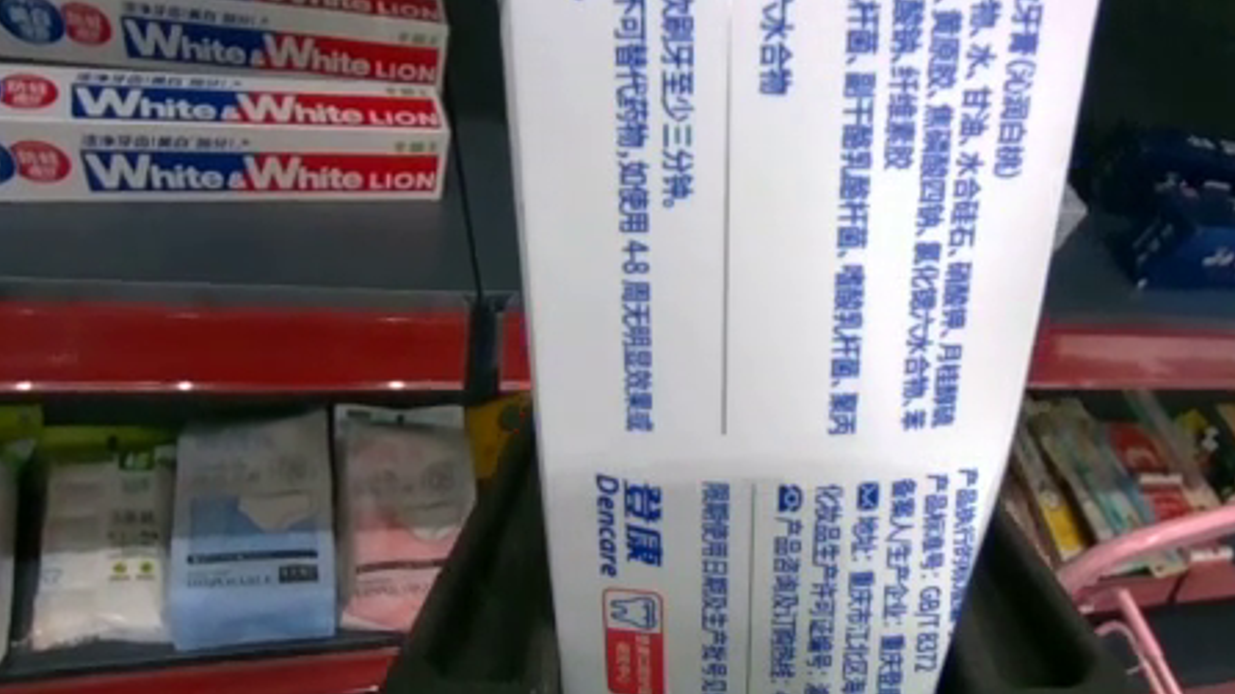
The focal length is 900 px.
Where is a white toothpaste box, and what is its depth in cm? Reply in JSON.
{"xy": [29, 131], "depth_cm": 36.3}
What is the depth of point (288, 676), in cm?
73.2
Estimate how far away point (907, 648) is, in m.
0.08
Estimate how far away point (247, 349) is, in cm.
39.3
